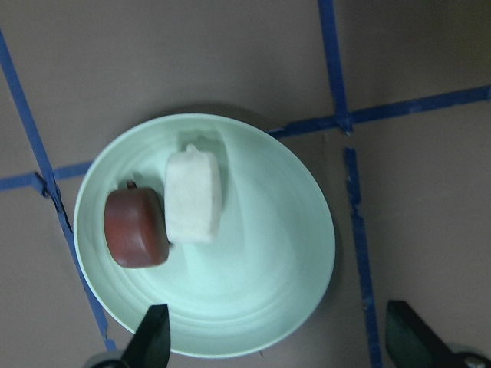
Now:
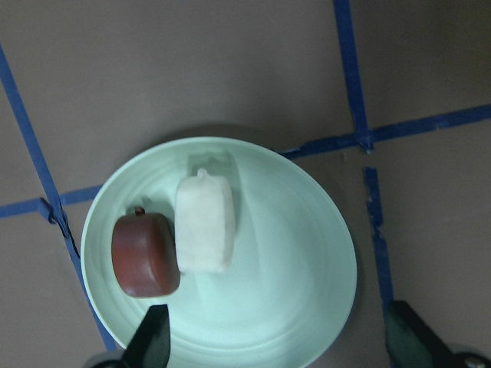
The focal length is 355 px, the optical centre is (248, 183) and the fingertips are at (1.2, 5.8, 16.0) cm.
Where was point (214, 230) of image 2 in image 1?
[202, 202]
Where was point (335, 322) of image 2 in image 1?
[314, 294]
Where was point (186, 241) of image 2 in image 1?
[174, 212]
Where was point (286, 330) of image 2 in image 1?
[269, 302]
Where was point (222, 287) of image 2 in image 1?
[208, 261]
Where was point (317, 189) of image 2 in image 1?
[300, 167]
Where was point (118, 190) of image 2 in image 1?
[110, 165]
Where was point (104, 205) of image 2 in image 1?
[97, 179]
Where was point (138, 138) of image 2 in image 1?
[131, 115]
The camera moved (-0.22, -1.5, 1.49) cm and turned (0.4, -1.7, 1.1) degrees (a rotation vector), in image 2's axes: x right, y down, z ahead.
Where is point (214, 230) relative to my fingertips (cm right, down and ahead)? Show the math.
Same point in image 1: (202, 202)
Lens distortion: small
With the camera's turn undone = (202, 202) rotated by (-0.4, 1.7, -1.1) degrees = (213, 205)
Disparity in y = 205 − 230 = -25 px
Pixels from centre = 205 − 183 = 22 px
Depth = (focal length × move down − pixels from centre × move ahead) ÷ disparity = (355 × (-1.5) − 22 × 1.49) ÷ (-25) = (-532.5 − 32.78) ÷ (-25) = -565.28 ÷ (-25) = 22.6 cm
Right of the camera = (x − centre x) × depth ÷ focal length = (214 − 248) × 22.6 ÷ 355 = -2.2 cm
Down from the camera = (y − centre y) × depth ÷ focal length = (230 − 183) × 22.6 ÷ 355 = 3.0 cm
Offset = (right, down, depth) − fingertips = (-2.2, 3.0, 22.6) − (1.2, 5.8, 16.0) = (-3.4, -2.8, 6.6) cm
Between the fingers? no
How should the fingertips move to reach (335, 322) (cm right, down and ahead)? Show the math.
Same point in image 1: (314, 294)
Lens distortion: small
With the camera's turn undone = (314, 294) rotated by (-0.4, 1.7, -1.1) degrees = (327, 296)
Disparity in y = 296 − 322 = -26 px
Pixels from centre = 296 − 183 = 113 px
Depth = (focal length × move down − pixels from centre × move ahead) ÷ disparity = (355 × (-1.5) − 113 × 1.49) ÷ (-26) = (-532.5 − 168.37) ÷ (-26) = -700.87 ÷ (-26) = 27.0 cm
Right of the camera = (x − centre x) × depth ÷ focal length = (335 − 248) × 27.0 ÷ 355 = 6.6 cm
Down from the camera = (y − centre y) × depth ÷ focal length = (322 − 183) × 27.0 ÷ 355 = 10.6 cm
Offset = (right, down, depth) − fingertips = (6.6, 10.6, 27.0) − (1.2, 5.8, 16.0) = (5.4, 4.8, 11.0) cm
Between the fingers? no
